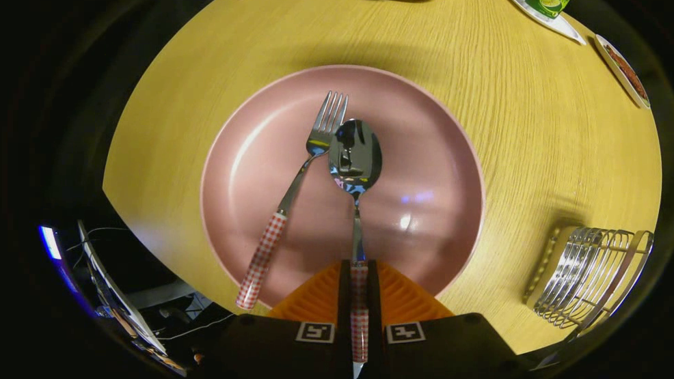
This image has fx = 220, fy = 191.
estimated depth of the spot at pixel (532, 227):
12.7cm
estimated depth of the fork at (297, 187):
16.2cm
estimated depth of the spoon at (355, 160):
14.9cm
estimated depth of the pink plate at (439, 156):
14.4cm
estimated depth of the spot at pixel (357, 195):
14.8cm
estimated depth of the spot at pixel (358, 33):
17.6cm
